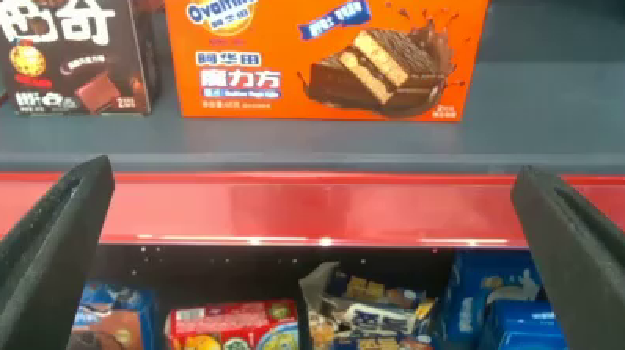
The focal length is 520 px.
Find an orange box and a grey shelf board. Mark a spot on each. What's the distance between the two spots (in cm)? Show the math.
Orange box: pixel (325, 22), depth ≈ 26.7 cm
Grey shelf board: pixel (608, 98), depth ≈ 33.5 cm
Offset across the image ≈ 19.4 cm
Depth offset = 33.5 - 26.7 = 6.8 cm
Distance = sqrt(offset across the image^2 + depth offset^2) = sqrt(19.4^2 + 6.8^2) = 20.6 cm
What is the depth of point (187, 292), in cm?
57.1
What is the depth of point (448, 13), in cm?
25.9
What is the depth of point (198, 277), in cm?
58.4
